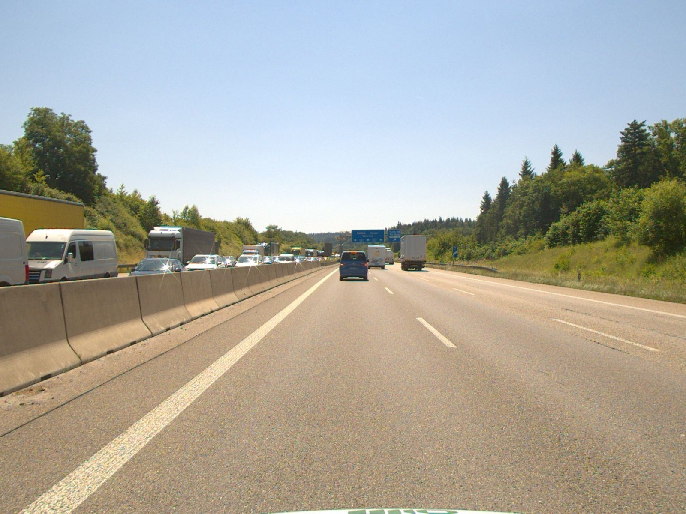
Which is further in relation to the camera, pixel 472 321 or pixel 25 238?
pixel 25 238

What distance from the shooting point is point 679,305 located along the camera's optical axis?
22.8 m

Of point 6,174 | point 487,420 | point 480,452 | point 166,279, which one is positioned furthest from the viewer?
point 6,174

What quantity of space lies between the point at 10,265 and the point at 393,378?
48.0ft

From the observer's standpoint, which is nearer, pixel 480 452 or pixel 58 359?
pixel 480 452

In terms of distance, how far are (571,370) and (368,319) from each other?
27.3ft

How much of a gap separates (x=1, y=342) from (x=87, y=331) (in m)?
2.50

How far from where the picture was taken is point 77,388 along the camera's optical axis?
26.4 feet

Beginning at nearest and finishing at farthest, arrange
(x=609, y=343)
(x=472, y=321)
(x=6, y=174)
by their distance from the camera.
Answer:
(x=609, y=343)
(x=472, y=321)
(x=6, y=174)

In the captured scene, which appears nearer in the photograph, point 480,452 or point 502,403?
point 480,452

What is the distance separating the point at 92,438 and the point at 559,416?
4.24 metres

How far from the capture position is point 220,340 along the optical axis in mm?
12635

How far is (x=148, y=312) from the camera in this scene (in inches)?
545

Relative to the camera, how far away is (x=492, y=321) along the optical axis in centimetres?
1672

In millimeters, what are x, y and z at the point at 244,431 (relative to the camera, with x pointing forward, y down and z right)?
(6064, 1446, -854)

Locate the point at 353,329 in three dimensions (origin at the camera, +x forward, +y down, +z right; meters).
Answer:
(14.76, 1.47, 0.22)

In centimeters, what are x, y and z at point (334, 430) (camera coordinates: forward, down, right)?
(608, 145, -7)

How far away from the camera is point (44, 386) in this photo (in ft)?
27.1

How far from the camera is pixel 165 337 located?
13199mm

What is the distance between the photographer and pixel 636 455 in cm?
535

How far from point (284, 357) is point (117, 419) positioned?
168 inches

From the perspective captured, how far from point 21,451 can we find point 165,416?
57.2 inches

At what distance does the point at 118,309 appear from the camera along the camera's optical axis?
1209 cm
